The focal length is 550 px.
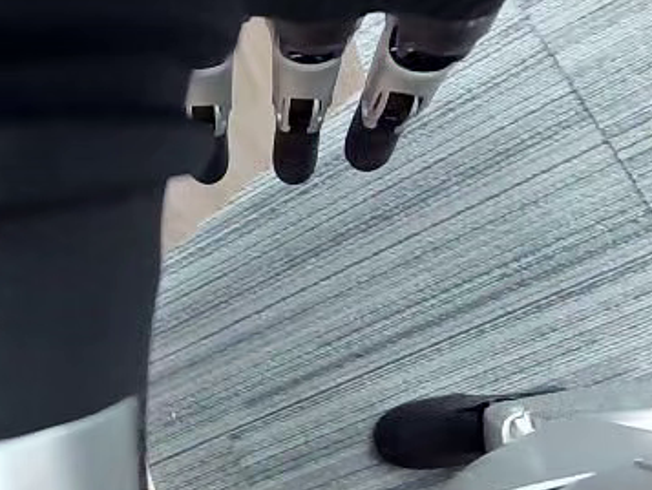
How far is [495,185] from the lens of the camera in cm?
64.6

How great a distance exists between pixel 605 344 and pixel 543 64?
30.3 centimetres

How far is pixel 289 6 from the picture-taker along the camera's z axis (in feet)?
0.277

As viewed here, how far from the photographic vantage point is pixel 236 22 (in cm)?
6.9

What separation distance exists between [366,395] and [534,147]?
31.6 cm

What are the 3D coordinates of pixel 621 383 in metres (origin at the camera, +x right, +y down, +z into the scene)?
(0.269, 0.131, 0.569)

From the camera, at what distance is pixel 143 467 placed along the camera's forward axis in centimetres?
7.6

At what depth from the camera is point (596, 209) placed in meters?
0.618

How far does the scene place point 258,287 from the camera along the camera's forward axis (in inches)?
26.66

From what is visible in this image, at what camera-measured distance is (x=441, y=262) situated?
636mm

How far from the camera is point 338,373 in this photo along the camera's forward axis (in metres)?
0.627

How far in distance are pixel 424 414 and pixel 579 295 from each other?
0.188 meters

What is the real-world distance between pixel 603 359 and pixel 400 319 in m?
0.186

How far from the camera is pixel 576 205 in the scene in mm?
623

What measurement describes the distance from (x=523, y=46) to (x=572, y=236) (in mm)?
221

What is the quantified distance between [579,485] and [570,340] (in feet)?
1.454

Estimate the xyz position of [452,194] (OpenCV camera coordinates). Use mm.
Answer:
(133, -53, 654)

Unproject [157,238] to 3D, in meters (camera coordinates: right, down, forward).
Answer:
(-0.021, -0.001, 0.068)

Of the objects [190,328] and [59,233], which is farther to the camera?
[190,328]

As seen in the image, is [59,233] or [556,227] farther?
[556,227]
